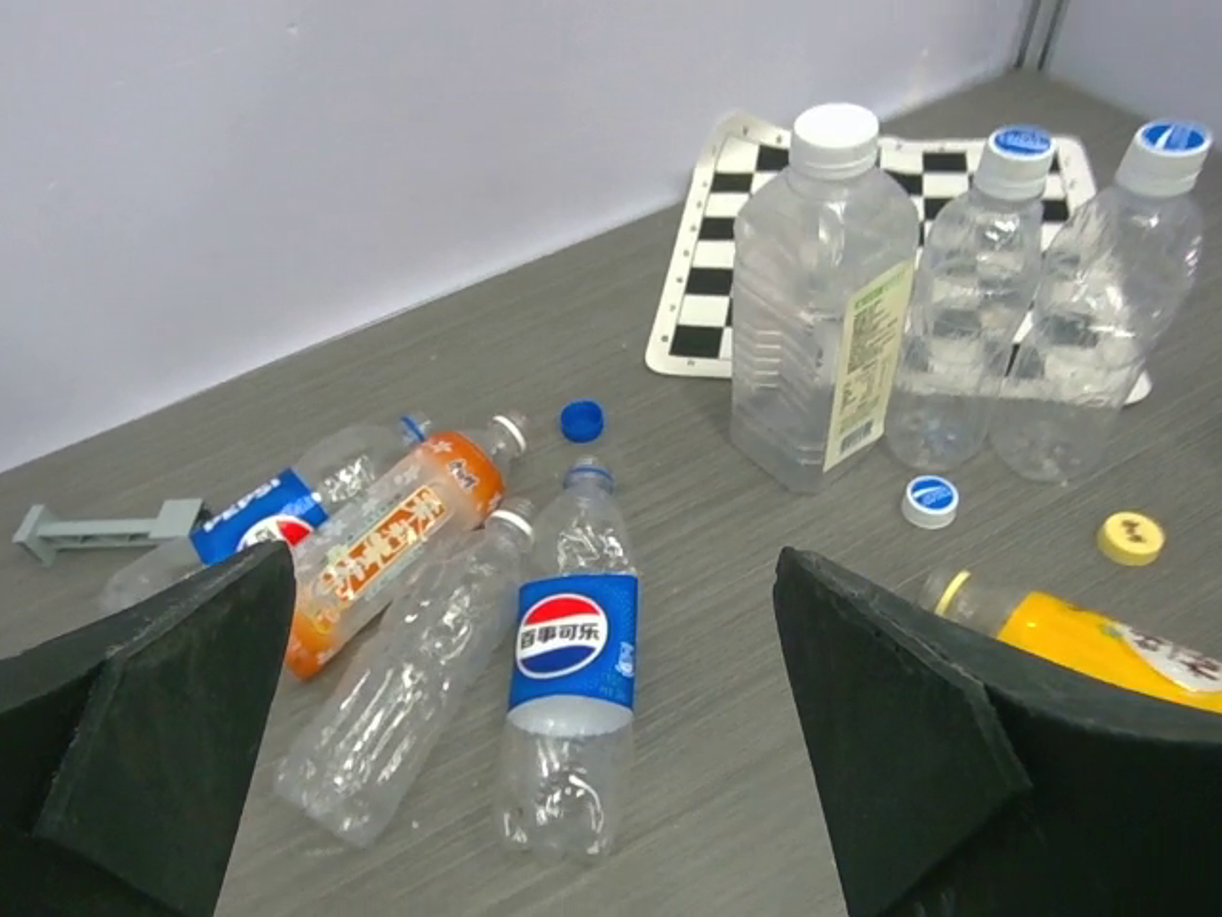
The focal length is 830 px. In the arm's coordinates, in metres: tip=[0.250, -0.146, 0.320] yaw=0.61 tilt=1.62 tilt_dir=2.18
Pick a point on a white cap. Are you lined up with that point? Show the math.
White cap: pixel (835, 128)
Going straight down, the gripper lands: below the picture
Error right in the picture ≈ 0.128 m
Error up in the picture ≈ 0.286 m
Picture right, in the arm's axes = (cos(yaw), sin(yaw)) = (cos(0.61), sin(0.61)) = (0.820, 0.573)
Picture up, in the arm's axes = (-sin(yaw), cos(yaw)) = (-0.573, 0.820)
Move = error right · picture right + error up · picture up = 0.128 · (0.820, 0.573) + 0.286 · (-0.573, 0.820) = (-0.059, 0.308) m
Target = tip + move = (0.250, -0.146) + (-0.059, 0.308) = (0.191, 0.162) m
Length of the move = √((-0.059)² + 0.308²) = 0.314 m
Lined up (within 0.02 m)? 0.314 ≥ 0.02, so no
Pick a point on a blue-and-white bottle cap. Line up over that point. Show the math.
Blue-and-white bottle cap: pixel (930, 497)
Going straight down, the gripper lands: below the picture
Error right in the picture ≈ 0.191 m
Error up in the picture ≈ 0.231 m
Picture right, in the arm's axes = (cos(yaw), sin(yaw)) = (cos(0.61), sin(0.61)) = (0.820, 0.573)
Picture up, in the arm's axes = (-sin(yaw), cos(yaw)) = (-0.573, 0.820)
Move = error right · picture right + error up · picture up = 0.191 · (0.820, 0.573) + 0.231 · (-0.573, 0.820) = (0.024, 0.299) m
Target = tip + move = (0.250, -0.146) + (0.024, 0.299) = (0.274, 0.153) m
Length of the move = √(0.024² + 0.299²) = 0.300 m
Lined up already (within 0.02 m)? 0.300 ≥ 0.02, so no
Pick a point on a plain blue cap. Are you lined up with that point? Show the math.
Plain blue cap: pixel (583, 411)
Going straight down, the gripper lands: below the picture
Error right in the picture ≈ -0.016 m
Error up in the picture ≈ 0.336 m
Picture right, in the arm's axes = (cos(yaw), sin(yaw)) = (cos(0.61), sin(0.61)) = (0.820, 0.573)
Picture up, in the arm's axes = (-sin(yaw), cos(yaw)) = (-0.573, 0.820)
Move = error right · picture right + error up · picture up = -0.016 · (0.820, 0.573) + 0.336 · (-0.573, 0.820) = (-0.206, 0.266) m
Target = tip + move = (0.250, -0.146) + (-0.206, 0.266) = (0.044, 0.120) m
Length of the move = √((-0.206)² + 0.266²) = 0.336 m
Lined up (within 0.02 m)? 0.336 ≥ 0.02, so no
